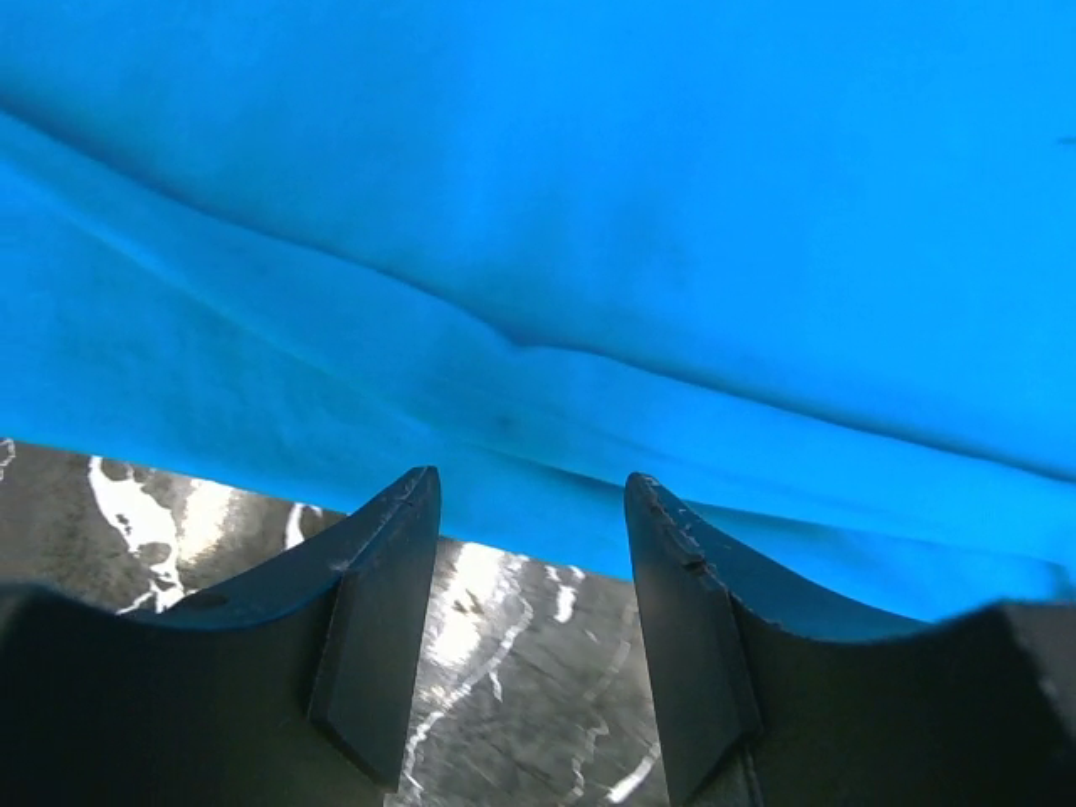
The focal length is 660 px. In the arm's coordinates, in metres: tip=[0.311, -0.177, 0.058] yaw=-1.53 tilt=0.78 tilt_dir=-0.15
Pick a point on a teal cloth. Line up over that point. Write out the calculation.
Teal cloth: at (737, 251)
Where the gripper would land: (505, 457)
Offset right in the picture: about 0.071 m
Offset up in the picture: about 0.062 m
Picture right, in the arm's axes = (cos(yaw), sin(yaw)) = (cos(-1.53), sin(-1.53)) = (0.041, -0.999)
Picture up, in the arm's axes = (-sin(yaw), cos(yaw)) = (0.999, 0.041)
Move = offset right * picture right + offset up * picture up = 0.071 * (0.041, -0.999) + 0.062 * (0.999, 0.041) = (0.065, -0.068) m
New position = tip + move = (0.311, -0.177) + (0.065, -0.068) = (0.376, -0.245) m
Length of the move = sqrt(0.065^2 + (-0.068)^2) = 0.094 m
Lined up already (within 0.02 m)? 0.094 >= 0.02, so no
